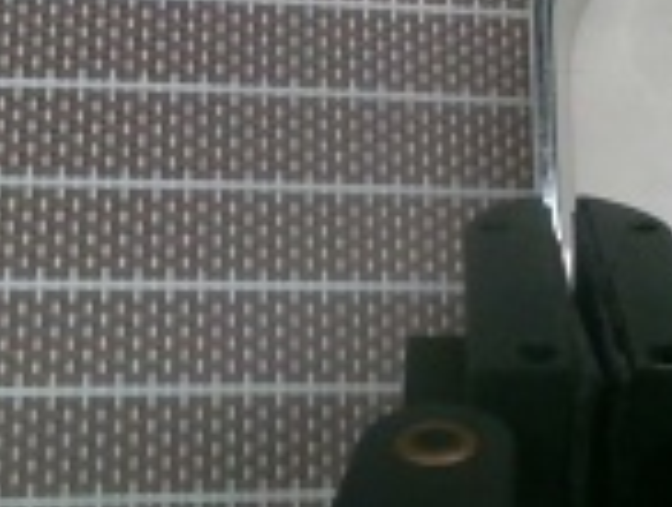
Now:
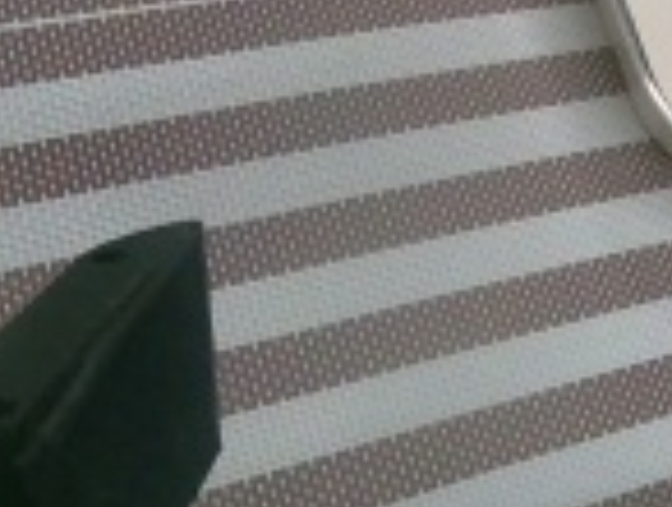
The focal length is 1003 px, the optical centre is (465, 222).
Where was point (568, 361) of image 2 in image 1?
out of view
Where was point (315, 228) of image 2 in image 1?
out of view
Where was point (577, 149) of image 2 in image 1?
out of view
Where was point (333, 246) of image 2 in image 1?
out of view
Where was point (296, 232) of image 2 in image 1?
out of view
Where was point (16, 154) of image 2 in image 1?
out of view
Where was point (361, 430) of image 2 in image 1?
out of view
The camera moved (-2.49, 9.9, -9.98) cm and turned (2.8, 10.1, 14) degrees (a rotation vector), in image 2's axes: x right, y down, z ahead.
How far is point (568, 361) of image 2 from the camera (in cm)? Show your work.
Same point in image 1: out of view, so can't triangulate
Estimated depth ≈ 19.5 cm
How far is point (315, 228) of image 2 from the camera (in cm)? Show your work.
Same point in image 1: out of view, so can't triangulate
Estimated depth ≈ 18.9 cm
